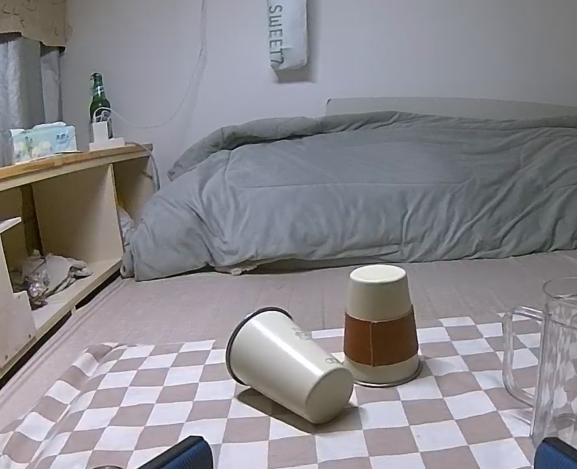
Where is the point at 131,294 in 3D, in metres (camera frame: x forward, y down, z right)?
(1.021, 0.119, -0.345)

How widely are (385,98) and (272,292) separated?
801 millimetres

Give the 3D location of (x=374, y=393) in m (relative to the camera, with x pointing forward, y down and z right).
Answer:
(0.436, 0.149, 0.080)

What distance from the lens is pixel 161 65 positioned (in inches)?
58.24

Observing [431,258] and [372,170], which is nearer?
[431,258]

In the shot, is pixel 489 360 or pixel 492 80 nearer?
pixel 489 360

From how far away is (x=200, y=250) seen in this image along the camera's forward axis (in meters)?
1.134

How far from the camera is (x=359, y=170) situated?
4.039 ft

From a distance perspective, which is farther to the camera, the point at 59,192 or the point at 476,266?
the point at 59,192

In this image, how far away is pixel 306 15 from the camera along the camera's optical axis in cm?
135.0

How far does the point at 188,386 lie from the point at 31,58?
1.252 meters

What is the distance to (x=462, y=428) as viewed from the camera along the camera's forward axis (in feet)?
1.188

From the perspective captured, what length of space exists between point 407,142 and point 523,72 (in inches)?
21.08

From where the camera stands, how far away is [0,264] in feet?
2.214

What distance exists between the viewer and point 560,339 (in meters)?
0.294

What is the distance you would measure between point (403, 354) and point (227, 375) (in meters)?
0.187

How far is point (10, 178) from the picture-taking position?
0.732m

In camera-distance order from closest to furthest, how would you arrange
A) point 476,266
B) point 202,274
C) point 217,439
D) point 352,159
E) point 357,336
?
point 217,439
point 357,336
point 476,266
point 202,274
point 352,159

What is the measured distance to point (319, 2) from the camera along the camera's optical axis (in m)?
1.426

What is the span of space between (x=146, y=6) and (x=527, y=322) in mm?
1468

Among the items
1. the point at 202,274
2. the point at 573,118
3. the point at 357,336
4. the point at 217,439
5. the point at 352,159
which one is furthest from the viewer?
the point at 573,118

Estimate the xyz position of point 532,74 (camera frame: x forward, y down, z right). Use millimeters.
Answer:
(1434, -574, 781)

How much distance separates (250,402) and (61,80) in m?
1.465
